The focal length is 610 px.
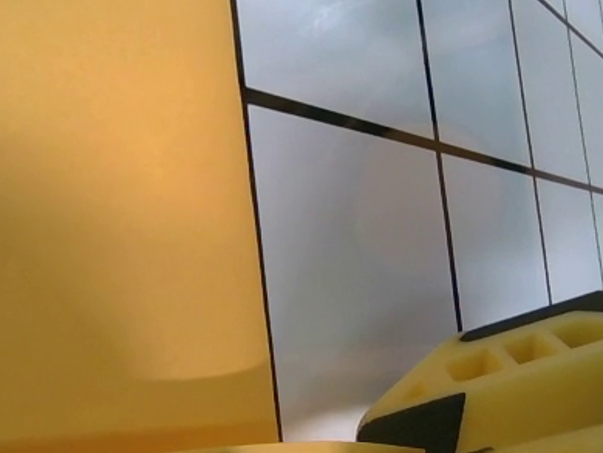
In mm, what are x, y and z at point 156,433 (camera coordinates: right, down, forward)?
(-27, 38, 108)

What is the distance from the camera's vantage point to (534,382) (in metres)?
0.122

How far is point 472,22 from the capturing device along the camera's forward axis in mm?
267

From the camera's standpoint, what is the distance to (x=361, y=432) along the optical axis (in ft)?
0.401

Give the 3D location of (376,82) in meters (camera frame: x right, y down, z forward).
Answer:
(0.023, -0.044, 0.195)

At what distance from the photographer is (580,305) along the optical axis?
0.473ft

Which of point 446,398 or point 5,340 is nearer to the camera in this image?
point 5,340

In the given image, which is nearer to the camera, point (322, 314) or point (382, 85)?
point (322, 314)

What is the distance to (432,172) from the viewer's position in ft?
0.707

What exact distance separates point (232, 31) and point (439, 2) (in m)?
0.127

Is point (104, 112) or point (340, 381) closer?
point (104, 112)

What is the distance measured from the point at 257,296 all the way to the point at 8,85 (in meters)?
0.066

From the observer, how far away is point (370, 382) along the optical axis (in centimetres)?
16.6

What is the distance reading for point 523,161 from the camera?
291 mm

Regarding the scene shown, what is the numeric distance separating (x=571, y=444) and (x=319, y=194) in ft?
0.276

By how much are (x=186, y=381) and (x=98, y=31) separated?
0.068 m

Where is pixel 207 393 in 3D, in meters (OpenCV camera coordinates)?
(-0.019, 0.034, 0.120)

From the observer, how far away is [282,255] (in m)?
0.145

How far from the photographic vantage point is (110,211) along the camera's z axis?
0.356ft

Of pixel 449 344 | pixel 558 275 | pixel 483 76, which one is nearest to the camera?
pixel 449 344

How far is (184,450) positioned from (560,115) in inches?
12.16

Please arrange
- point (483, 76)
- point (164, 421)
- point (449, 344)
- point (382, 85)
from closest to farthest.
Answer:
point (164, 421), point (449, 344), point (382, 85), point (483, 76)

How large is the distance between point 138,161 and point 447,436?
0.082m
